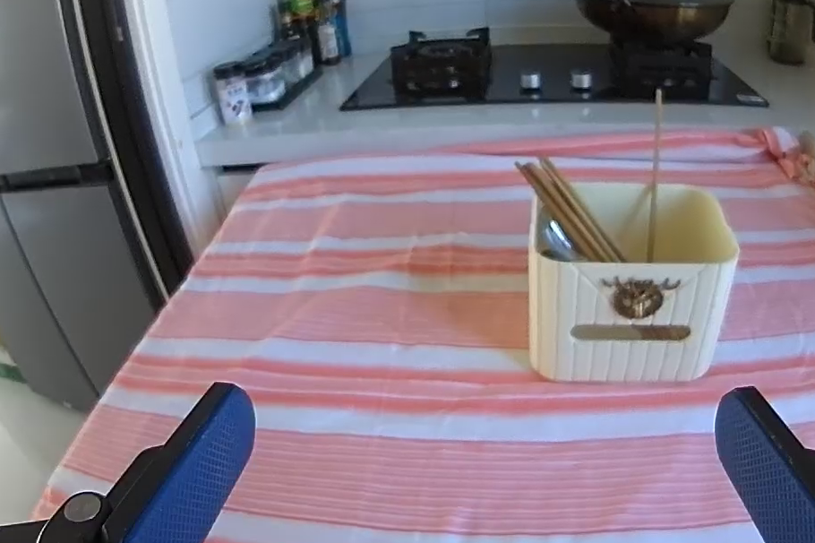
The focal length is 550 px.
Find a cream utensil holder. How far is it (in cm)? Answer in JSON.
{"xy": [638, 320], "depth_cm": 40.8}
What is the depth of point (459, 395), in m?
0.448
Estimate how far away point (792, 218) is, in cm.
64.4
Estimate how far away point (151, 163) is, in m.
0.817
